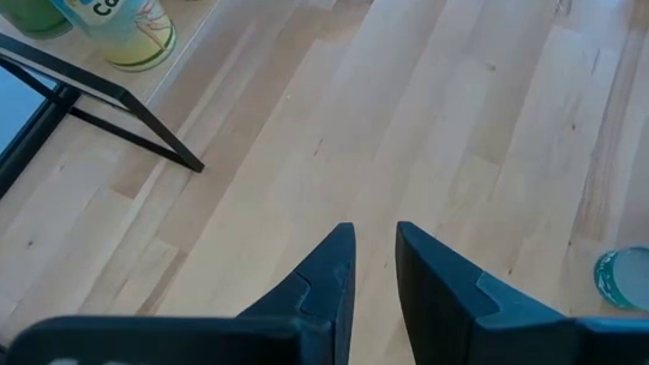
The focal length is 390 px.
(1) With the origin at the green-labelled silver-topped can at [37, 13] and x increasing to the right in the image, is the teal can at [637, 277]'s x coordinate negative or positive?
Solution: positive
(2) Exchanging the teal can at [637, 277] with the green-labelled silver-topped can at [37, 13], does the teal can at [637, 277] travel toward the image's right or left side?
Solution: left
